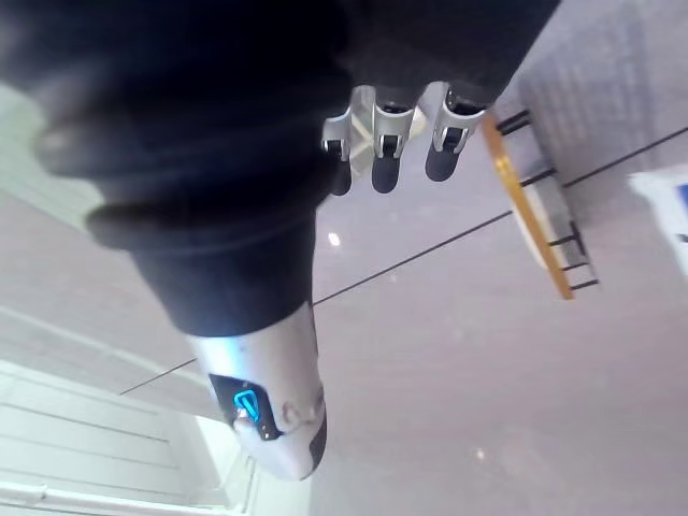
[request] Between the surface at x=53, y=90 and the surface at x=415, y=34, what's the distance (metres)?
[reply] 0.060
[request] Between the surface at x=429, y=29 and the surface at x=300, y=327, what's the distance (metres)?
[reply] 0.070
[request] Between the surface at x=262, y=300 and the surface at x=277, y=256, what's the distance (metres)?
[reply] 0.011
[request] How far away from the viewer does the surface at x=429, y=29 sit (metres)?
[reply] 0.062
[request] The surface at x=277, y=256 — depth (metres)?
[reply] 0.068
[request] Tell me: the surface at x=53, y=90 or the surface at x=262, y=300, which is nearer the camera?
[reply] surface at x=53, y=90
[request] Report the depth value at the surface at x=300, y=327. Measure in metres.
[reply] 0.085
